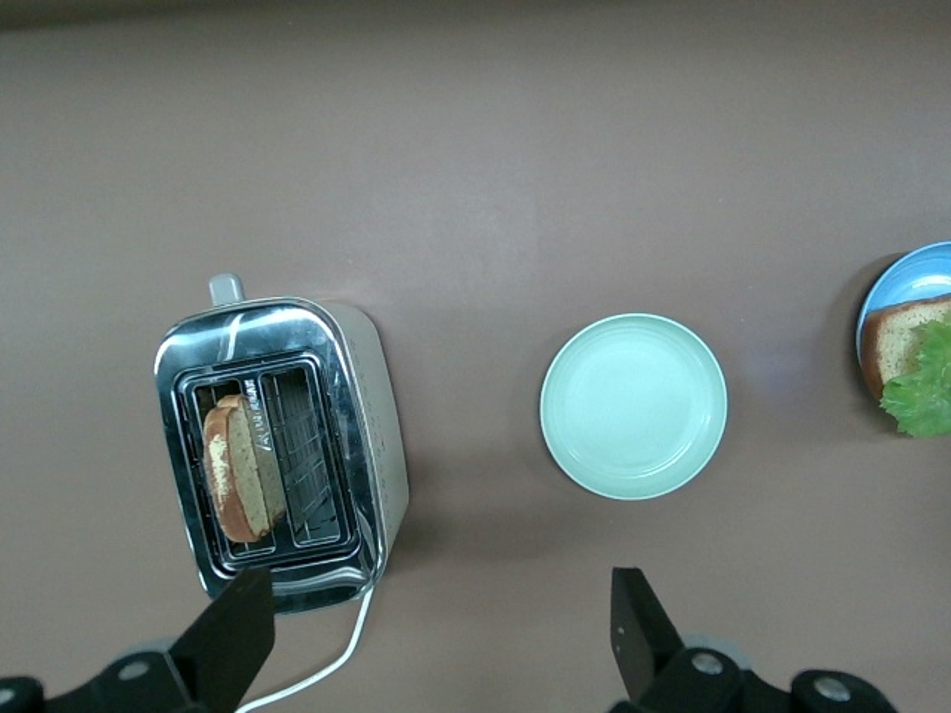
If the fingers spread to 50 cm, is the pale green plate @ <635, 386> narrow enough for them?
Yes

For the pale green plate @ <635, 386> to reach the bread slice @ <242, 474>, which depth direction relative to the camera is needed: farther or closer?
Closer

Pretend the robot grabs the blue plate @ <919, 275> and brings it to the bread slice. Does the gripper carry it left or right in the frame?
Left

